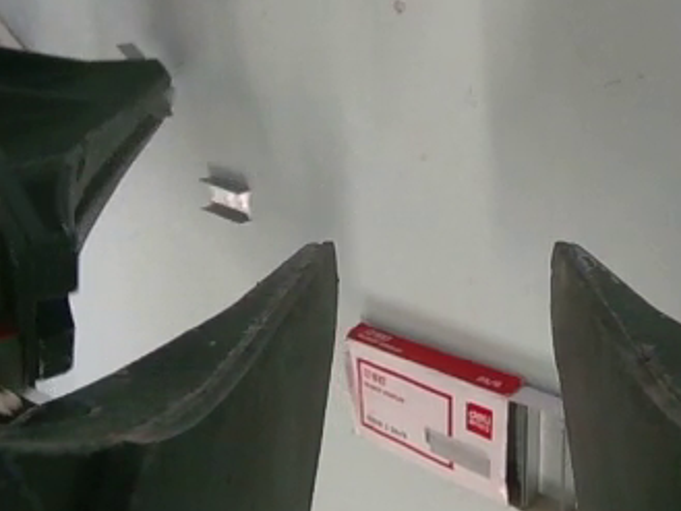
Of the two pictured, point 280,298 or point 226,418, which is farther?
point 280,298

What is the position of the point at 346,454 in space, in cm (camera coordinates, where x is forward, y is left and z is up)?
(32.2, -0.3, -7.5)

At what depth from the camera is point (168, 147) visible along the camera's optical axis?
13.84 inches

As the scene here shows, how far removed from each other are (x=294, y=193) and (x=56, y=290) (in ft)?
0.30

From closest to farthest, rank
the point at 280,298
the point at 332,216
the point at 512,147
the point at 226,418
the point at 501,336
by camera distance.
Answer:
1. the point at 226,418
2. the point at 280,298
3. the point at 512,147
4. the point at 501,336
5. the point at 332,216

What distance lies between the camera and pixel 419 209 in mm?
252

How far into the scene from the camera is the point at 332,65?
262 millimetres

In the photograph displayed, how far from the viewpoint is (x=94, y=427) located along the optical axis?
0.240 feet

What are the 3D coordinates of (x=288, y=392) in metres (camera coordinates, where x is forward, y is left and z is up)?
(0.110, 0.006, -0.017)

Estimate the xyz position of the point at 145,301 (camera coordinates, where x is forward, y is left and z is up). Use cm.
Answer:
(40.8, 9.2, -2.1)

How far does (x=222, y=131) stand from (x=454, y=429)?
14.4cm

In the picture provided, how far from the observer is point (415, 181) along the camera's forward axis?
0.820 ft

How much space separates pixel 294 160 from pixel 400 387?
0.09 metres

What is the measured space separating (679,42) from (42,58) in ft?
0.70

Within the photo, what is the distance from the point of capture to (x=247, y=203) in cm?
31.9

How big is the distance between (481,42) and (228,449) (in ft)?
0.53

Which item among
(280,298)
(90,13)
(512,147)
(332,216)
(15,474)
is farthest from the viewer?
(90,13)

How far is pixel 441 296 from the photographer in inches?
10.12

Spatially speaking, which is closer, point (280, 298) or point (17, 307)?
point (280, 298)

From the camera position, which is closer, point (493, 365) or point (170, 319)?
point (493, 365)

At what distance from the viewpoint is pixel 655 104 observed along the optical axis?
0.600 feet

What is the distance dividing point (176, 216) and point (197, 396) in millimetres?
287

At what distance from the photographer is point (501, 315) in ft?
0.79
